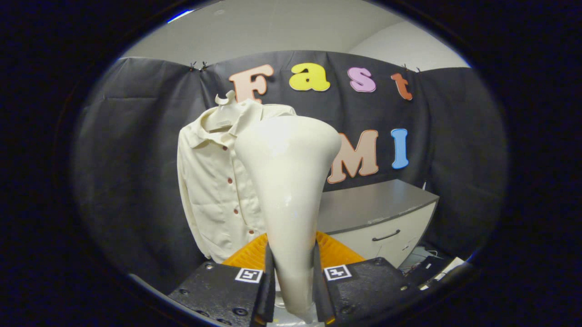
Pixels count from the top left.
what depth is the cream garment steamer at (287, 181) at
101 mm
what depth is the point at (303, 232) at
97 mm
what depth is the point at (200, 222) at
376 mm
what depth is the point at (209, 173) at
366 mm
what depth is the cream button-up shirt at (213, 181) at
368 mm
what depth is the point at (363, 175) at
740 mm
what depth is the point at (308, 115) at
690 mm
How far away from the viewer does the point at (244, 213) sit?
372 mm
